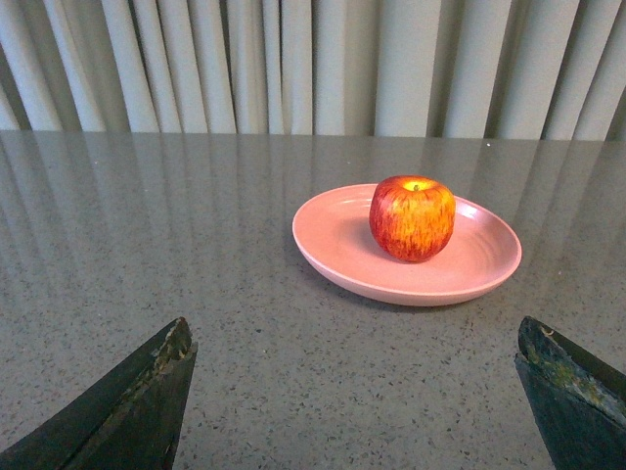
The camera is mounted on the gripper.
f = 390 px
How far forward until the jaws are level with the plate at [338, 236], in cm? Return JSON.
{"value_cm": 24.8}

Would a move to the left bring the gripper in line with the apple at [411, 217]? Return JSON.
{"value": false}

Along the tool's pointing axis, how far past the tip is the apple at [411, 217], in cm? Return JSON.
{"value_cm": 19.4}

